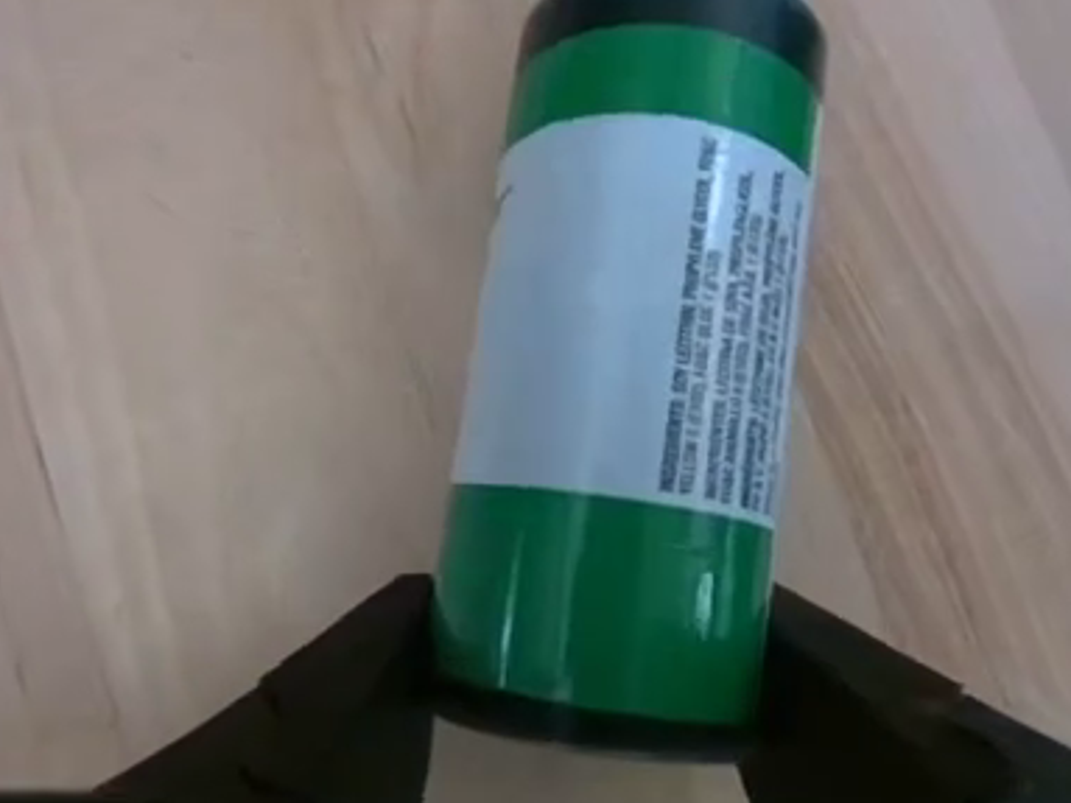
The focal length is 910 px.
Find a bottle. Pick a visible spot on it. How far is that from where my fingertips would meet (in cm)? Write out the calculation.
Where the fingertips would meet: at (576, 618), depth ~ 11.0 cm
Bottle: at (638, 311), depth ~ 8.3 cm
Forward = object depth - fingertip depth = 8.3 - 11.0 = -2.7 cm
Right of the fingertips ~ 0.3 cm
Down from the fingertips ~ -3.3 cm
Distance = sqrt(forward**2 + right**2 + down**2) = sqrt((-2.7)**2 + 0.3**2 + (-3.3)**2) = 4.3 cm
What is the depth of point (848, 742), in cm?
7.4
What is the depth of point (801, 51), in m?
0.091
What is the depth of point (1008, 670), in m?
0.117
